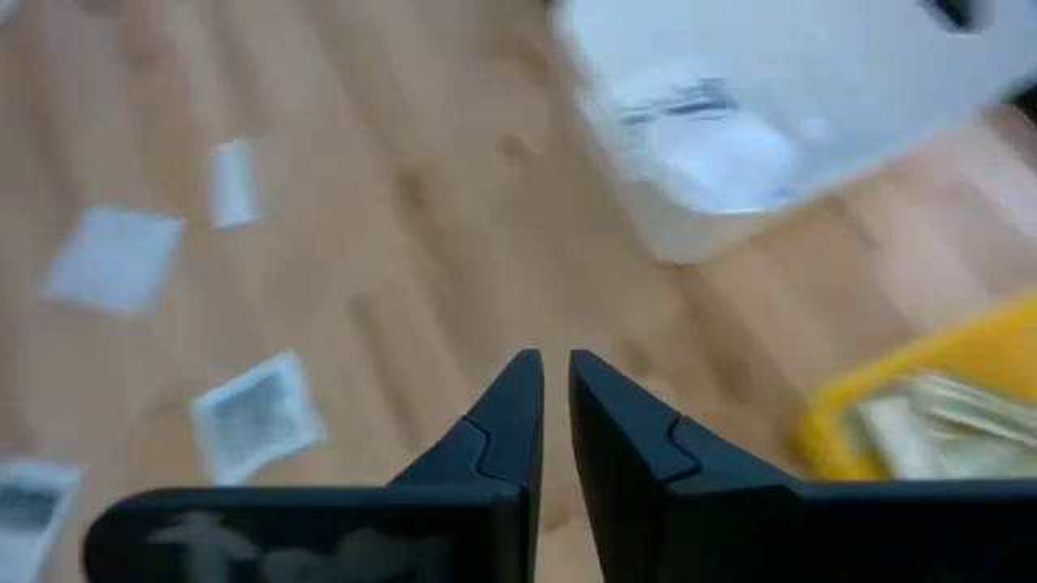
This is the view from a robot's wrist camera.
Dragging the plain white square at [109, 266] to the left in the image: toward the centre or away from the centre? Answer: away from the centre
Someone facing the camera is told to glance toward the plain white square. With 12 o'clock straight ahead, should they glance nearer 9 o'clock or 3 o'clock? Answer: 3 o'clock
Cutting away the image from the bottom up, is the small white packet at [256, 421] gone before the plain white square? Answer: yes
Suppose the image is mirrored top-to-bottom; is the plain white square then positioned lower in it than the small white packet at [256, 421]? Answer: yes
